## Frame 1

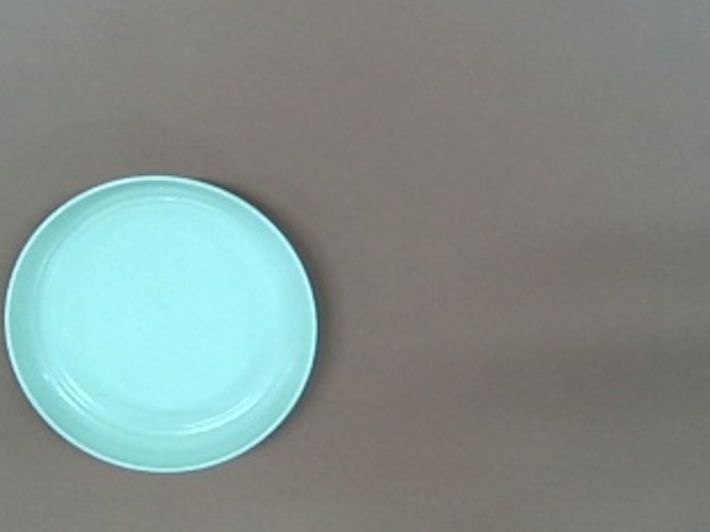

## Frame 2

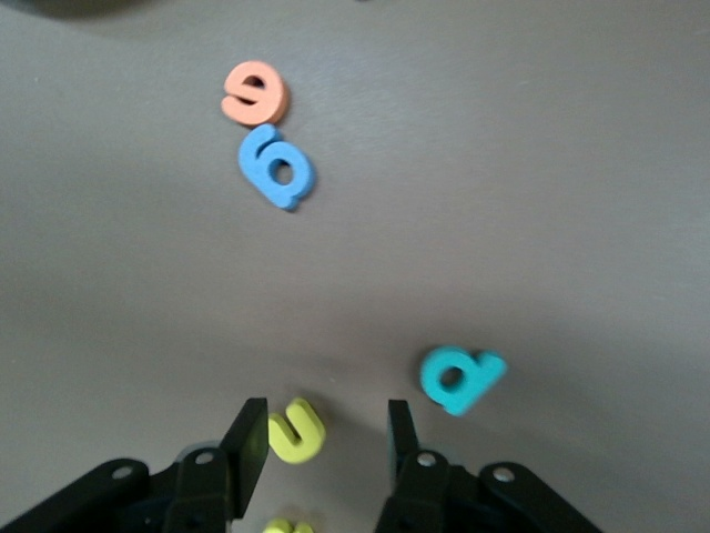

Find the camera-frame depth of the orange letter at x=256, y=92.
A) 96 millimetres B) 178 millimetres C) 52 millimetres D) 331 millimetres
B
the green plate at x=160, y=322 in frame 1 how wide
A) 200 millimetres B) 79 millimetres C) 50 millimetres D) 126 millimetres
A
